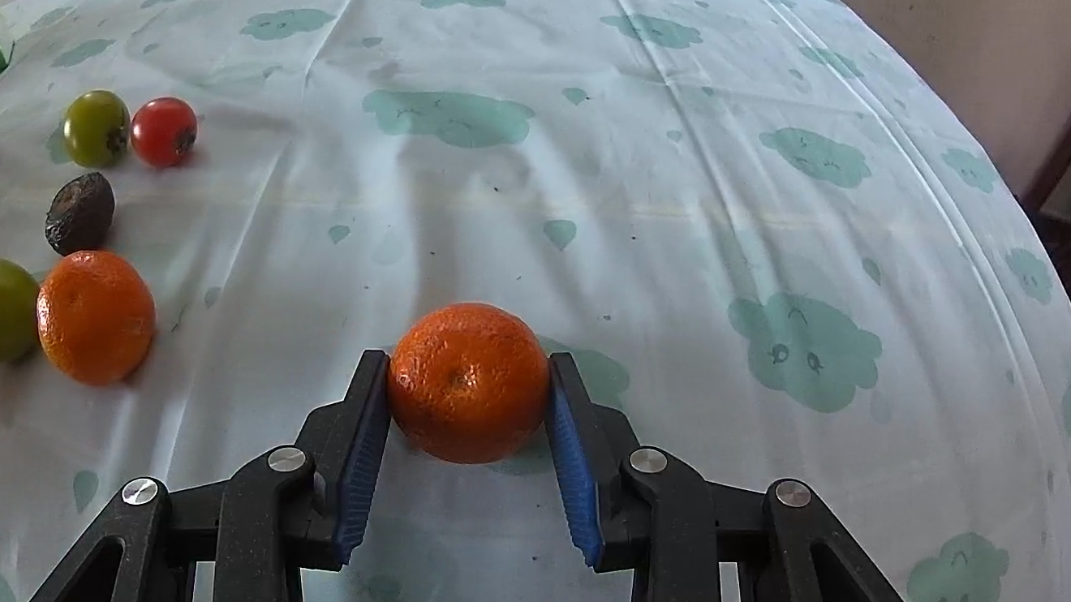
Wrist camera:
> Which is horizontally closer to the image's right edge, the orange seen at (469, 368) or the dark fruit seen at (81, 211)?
the orange
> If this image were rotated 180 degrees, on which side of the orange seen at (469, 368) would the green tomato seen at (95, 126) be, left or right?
right
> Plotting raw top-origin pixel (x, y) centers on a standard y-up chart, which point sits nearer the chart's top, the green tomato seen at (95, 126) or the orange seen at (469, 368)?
the orange
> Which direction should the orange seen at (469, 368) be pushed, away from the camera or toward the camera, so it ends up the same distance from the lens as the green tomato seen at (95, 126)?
away from the camera
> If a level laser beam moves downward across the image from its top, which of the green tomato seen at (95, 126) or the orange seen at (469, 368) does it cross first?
the green tomato
